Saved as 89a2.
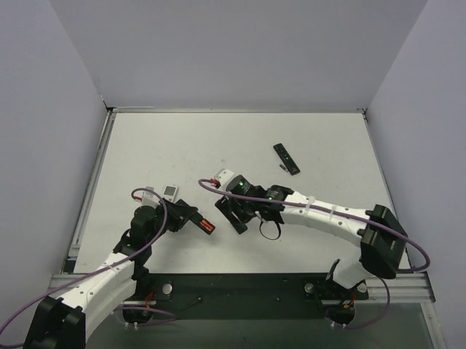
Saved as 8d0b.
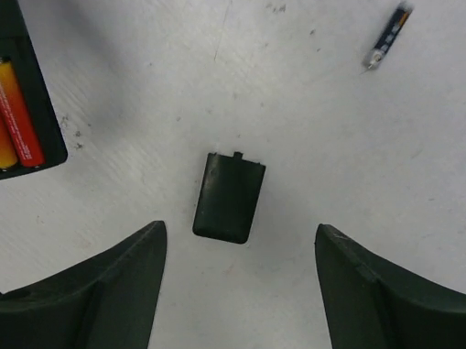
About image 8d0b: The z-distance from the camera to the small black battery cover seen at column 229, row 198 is 24.0 cm.
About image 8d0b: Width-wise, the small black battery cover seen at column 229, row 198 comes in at 3.8 cm.
